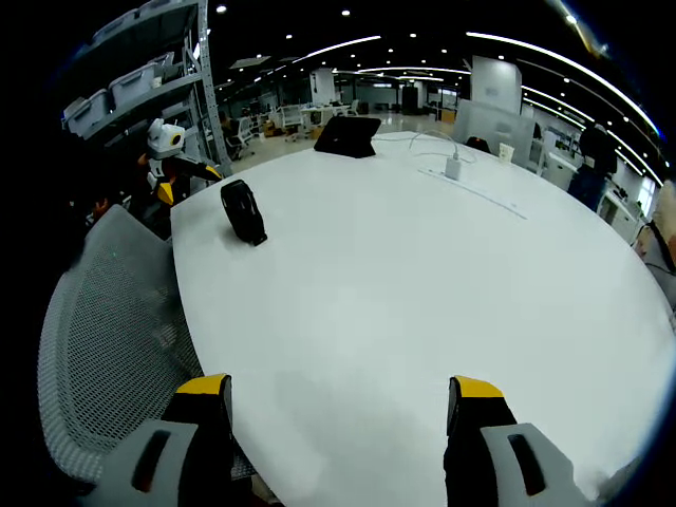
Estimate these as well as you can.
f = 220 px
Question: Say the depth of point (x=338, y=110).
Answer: Roughly 3831 millimetres.

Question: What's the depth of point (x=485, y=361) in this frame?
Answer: Roughly 168 millimetres.

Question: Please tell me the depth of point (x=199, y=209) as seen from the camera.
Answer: Roughly 447 millimetres.

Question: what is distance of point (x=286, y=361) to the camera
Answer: Roughly 188 millimetres.

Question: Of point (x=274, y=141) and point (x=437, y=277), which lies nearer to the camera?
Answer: Point (x=437, y=277).

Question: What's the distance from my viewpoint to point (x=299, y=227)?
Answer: Roughly 342 millimetres.

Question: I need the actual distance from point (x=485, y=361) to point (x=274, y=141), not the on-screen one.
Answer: Roughly 4361 millimetres.

